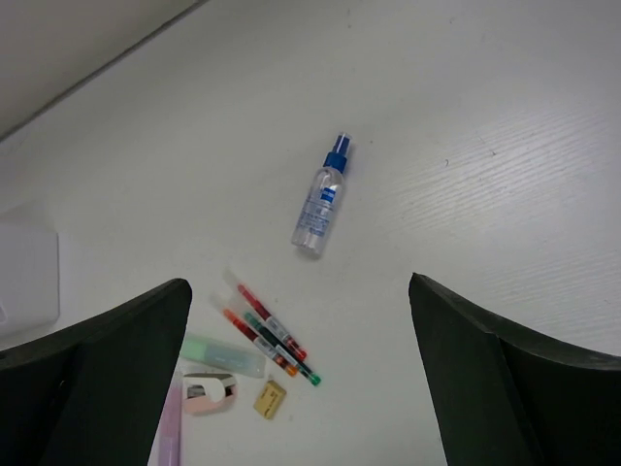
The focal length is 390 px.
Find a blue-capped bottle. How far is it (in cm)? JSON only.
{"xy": [324, 196], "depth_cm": 40.4}
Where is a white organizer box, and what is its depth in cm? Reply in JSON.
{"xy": [29, 248], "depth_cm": 56.1}
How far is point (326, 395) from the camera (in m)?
0.389
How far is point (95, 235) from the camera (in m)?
0.575
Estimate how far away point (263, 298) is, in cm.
43.9
